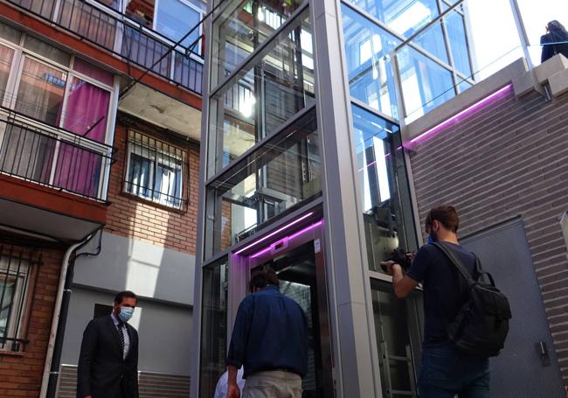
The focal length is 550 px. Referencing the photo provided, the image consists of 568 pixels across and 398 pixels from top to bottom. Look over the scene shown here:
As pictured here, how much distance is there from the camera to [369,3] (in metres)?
6.53

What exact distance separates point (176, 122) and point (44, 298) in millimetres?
4424

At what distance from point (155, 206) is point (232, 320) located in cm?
496

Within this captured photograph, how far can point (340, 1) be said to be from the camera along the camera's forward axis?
20.5 feet

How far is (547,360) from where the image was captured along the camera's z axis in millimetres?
4293

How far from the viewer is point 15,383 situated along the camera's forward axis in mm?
7863

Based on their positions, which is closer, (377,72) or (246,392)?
(246,392)

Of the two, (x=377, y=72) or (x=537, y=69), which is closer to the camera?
(x=537, y=69)

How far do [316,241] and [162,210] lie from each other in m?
5.90

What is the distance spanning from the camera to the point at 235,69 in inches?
296

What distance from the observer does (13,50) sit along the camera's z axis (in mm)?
9312

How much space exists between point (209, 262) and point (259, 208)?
972 millimetres

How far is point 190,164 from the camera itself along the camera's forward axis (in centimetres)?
1150

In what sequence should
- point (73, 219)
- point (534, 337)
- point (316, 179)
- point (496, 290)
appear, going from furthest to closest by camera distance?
point (73, 219) > point (316, 179) > point (534, 337) > point (496, 290)

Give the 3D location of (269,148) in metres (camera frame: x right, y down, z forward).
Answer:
(-0.17, -0.59, 6.39)

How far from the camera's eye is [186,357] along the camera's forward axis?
10031 millimetres

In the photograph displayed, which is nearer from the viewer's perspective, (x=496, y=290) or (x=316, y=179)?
(x=496, y=290)

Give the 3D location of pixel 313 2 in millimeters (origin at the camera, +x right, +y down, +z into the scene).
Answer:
(333, -2238, 6238)

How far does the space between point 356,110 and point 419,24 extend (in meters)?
1.90

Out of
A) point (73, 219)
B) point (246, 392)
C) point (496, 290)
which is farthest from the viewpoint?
point (73, 219)

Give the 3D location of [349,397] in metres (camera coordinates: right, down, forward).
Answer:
(0.51, 1.54, 4.26)

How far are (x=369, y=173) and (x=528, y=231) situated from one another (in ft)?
5.16

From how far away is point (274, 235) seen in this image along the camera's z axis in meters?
5.88
